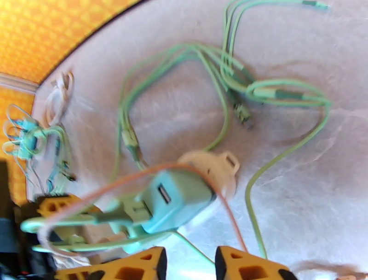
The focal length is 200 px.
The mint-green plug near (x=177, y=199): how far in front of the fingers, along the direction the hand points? Around 0.9 in.
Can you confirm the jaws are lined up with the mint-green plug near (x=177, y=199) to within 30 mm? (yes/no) Yes.
